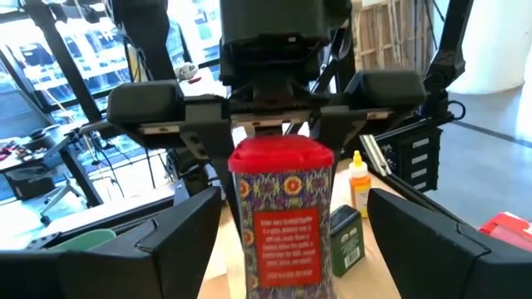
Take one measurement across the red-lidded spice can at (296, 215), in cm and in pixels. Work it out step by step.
Actual span ~ 4.0 cm
Endpoints: (239, 217), (329, 215)
Span in the image = sqrt((329 - 239)**2 + (217 - 215)**2) = 90 px
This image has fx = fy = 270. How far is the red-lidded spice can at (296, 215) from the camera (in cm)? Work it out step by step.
Depth = focal length * actual span / span in the image = 270 * 4.0 / 90 = 12.0 cm
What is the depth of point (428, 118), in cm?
66.7
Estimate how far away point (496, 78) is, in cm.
264.7
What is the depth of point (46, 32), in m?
0.807
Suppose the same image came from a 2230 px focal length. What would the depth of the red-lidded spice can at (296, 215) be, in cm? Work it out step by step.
Depth = focal length * actual span / span in the image = 2230 * 4.0 / 90 = 99.1 cm
